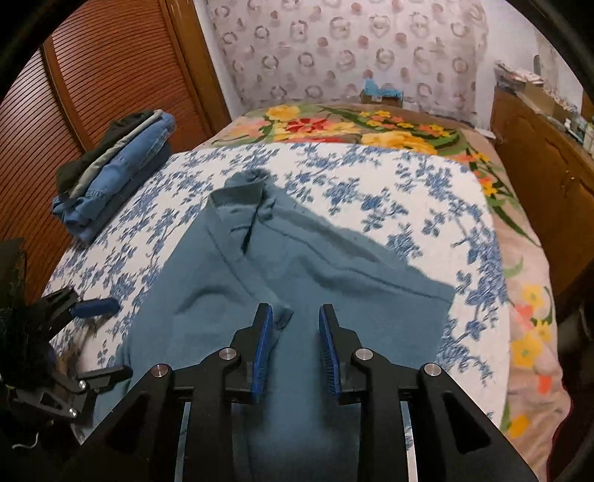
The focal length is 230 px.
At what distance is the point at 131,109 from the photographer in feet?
2.210

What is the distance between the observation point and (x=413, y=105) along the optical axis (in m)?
1.397

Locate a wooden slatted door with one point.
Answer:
(74, 74)

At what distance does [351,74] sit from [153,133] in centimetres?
179.4

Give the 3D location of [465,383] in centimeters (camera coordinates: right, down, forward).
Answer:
(10.2, 7.8, 9.4)

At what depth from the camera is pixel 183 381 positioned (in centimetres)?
6.3

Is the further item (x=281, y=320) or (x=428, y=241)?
(x=428, y=241)

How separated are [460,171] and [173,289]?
318 millimetres

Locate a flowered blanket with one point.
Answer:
(371, 126)

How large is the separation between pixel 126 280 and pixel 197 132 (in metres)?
1.244

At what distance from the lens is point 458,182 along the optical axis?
195mm

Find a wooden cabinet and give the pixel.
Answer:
(538,156)

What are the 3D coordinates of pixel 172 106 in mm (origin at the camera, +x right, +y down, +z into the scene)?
(-636, -768, 883)

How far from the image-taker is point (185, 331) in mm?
146

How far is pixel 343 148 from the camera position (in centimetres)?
26.6

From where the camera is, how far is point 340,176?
23.1cm

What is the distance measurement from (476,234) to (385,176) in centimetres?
11.2

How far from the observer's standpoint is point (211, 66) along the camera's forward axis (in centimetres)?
146.1

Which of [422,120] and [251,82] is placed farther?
[251,82]

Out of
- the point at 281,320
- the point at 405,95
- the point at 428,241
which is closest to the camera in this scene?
the point at 281,320
